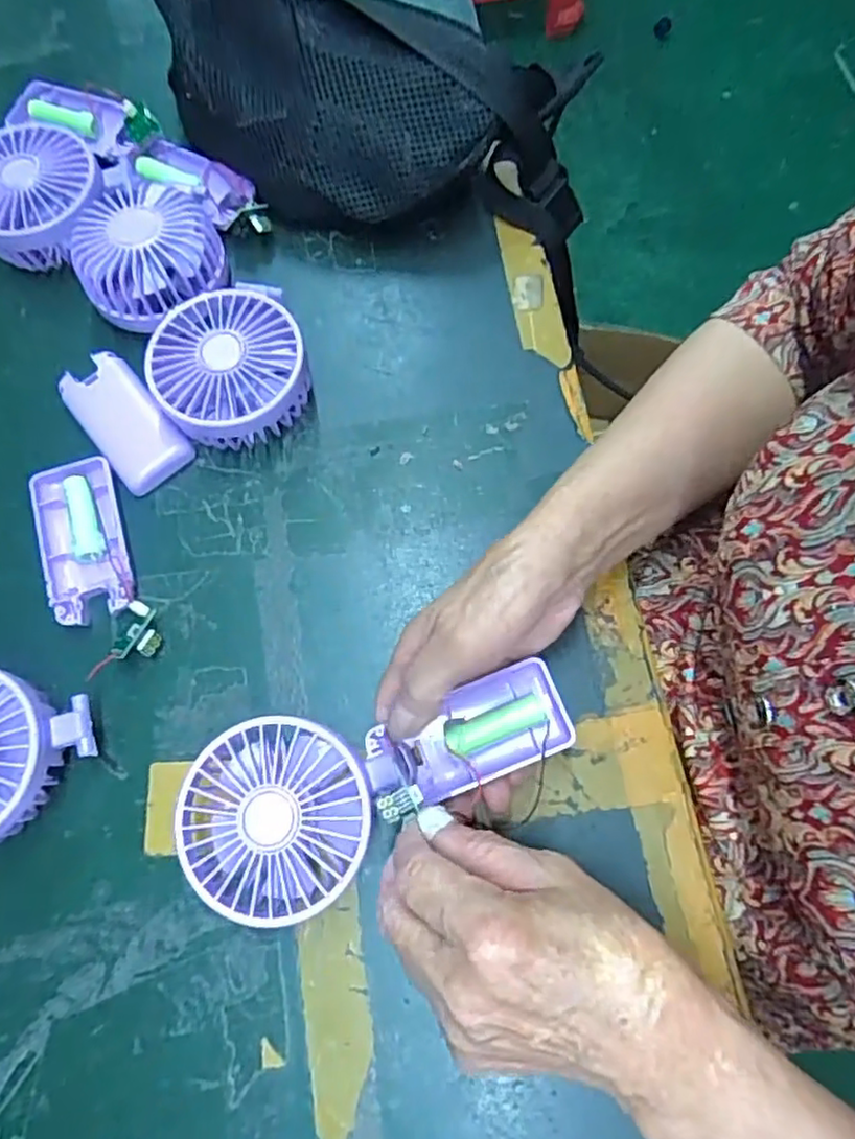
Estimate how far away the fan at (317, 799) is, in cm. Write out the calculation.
Endpoints: (192, 889), (542, 658)
Real size ≈ 19.2 cm
Size in pixels = sqrt((542 - 192)^2 + (889 - 658)^2) = 419 px
Focal length ≈ 690 px
Depth = focal length * real size / size in pixels = 690 * 19.2 / 419 = 31.6 cm
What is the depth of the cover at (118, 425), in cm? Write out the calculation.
Endpoints: (92, 355), (178, 472)
Real size ≈ 8.5 cm
Size in pixels = sqrt((178 - 92)^2 + (472 - 355)^2) = 145 px
Depth = focal length * real size / size in pixels = 690 * 8.5 / 145 = 40.4 cm
